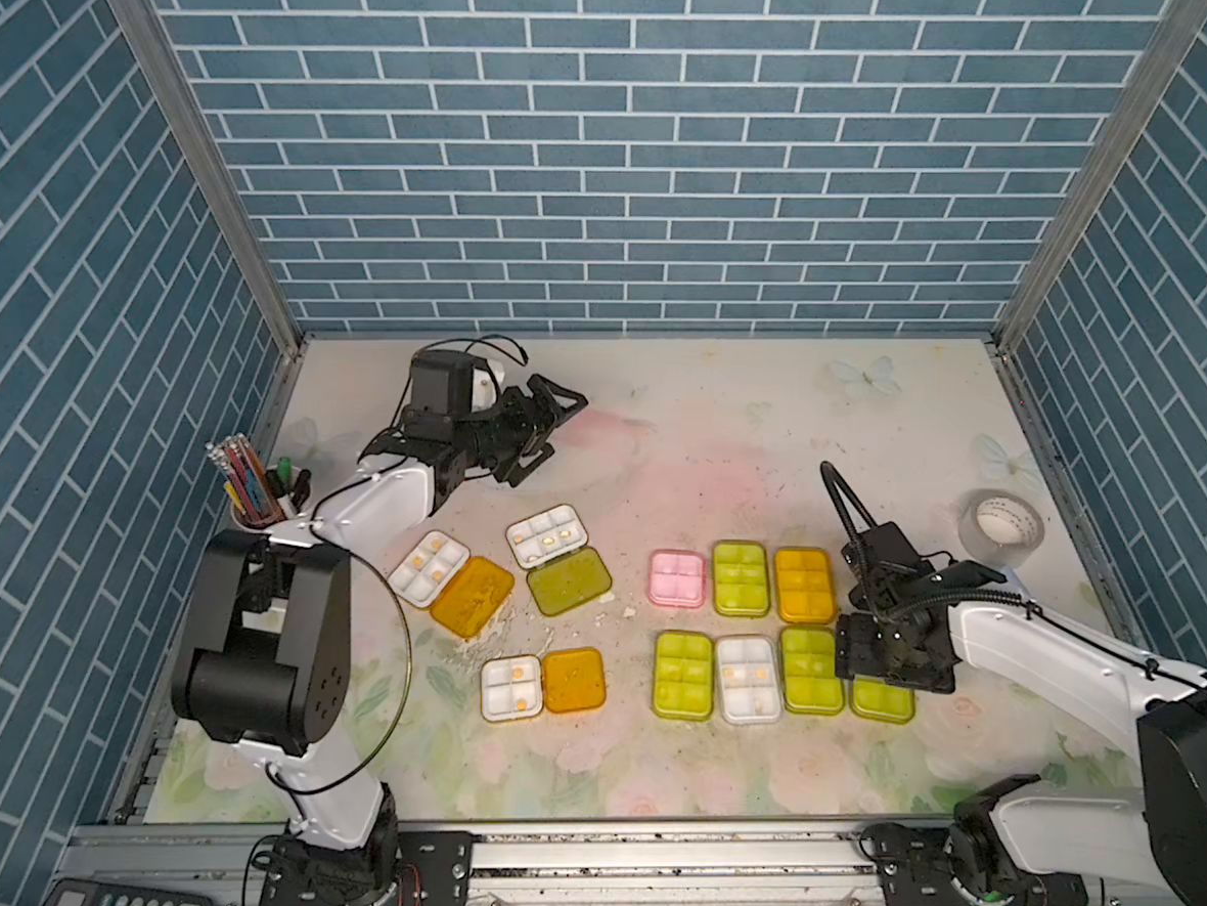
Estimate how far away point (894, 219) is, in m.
1.104
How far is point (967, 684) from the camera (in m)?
0.879
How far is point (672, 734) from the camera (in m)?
0.846
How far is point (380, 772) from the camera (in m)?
0.816
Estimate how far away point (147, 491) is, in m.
0.895
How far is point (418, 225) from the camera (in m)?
1.105
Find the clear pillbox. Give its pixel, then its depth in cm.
(747, 666), 88.0 cm
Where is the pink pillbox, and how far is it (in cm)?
(674, 579), 94.9 cm
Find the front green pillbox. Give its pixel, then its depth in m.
(683, 659), 0.882 m
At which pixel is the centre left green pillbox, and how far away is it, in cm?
(564, 570), 97.2 cm
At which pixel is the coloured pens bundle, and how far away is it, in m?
(262, 494), 0.896 m
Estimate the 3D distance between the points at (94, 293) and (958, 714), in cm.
106.5
